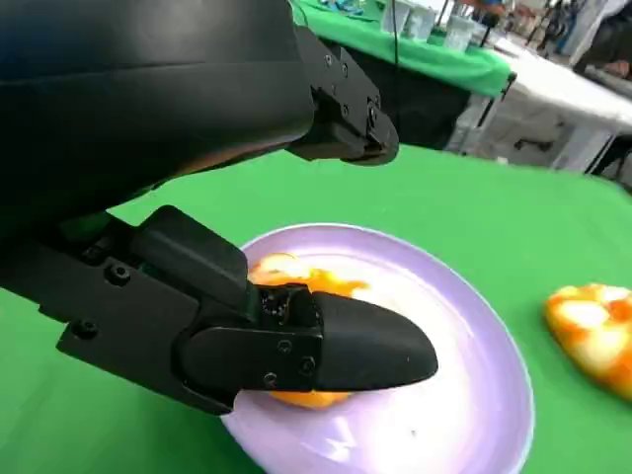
Query: Tell me how far into the scene the spot at (347, 443) sits, measured from the camera.
A) 9.5 centimeters
B) 19.0 centimeters
Result: B
Query: camera to the spot at (435, 172) distance pls
A) 50.0 centimeters
B) 99.0 centimeters
Result: A
Query: What is the distance between the camera and the spot at (429, 301)?
A) 144.9 centimeters
B) 84.2 centimeters
C) 48.9 centimeters
D) 28.4 centimeters
Result: D
Query: Which is the far one, the spot at (69, 411) or the spot at (166, 338)?
A) the spot at (69, 411)
B) the spot at (166, 338)
Result: A
Query: Need to know how much deeper the spot at (556, 57) is than the spot at (495, 69).
A) 404.1 centimeters
B) 1753.5 centimeters
C) 1075.1 centimeters
D) 659.1 centimeters
Result: A
